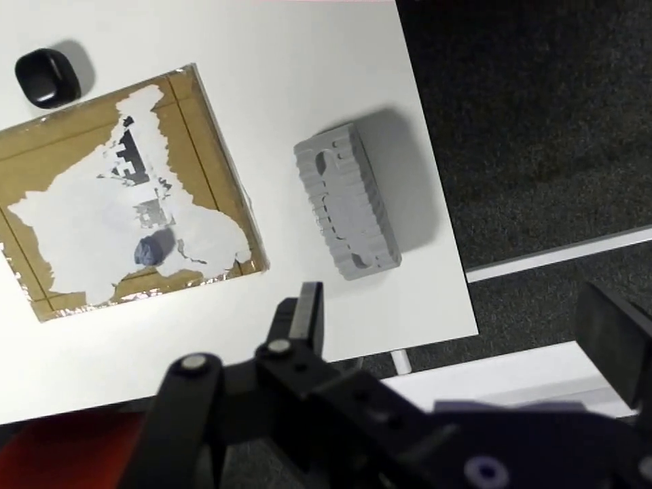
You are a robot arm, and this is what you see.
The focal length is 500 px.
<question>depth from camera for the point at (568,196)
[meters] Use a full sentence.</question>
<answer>Relative to the camera, the point at (568,196) sits at a depth of 1.133 m.</answer>
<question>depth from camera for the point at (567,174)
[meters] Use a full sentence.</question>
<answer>Relative to the camera, the point at (567,174) sits at a depth of 1.117 m.</answer>
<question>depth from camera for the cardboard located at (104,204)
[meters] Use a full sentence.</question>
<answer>Relative to the camera, the cardboard located at (104,204) sits at a depth of 0.515 m.</answer>
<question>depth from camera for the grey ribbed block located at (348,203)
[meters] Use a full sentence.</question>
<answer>Relative to the camera, the grey ribbed block located at (348,203) sits at a depth of 0.407 m.</answer>
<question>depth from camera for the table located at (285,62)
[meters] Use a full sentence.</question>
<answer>Relative to the camera, the table located at (285,62) sits at a depth of 0.436 m.</answer>
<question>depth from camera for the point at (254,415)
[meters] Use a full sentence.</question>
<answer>Relative to the camera, the point at (254,415) sits at a depth of 0.115 m.</answer>
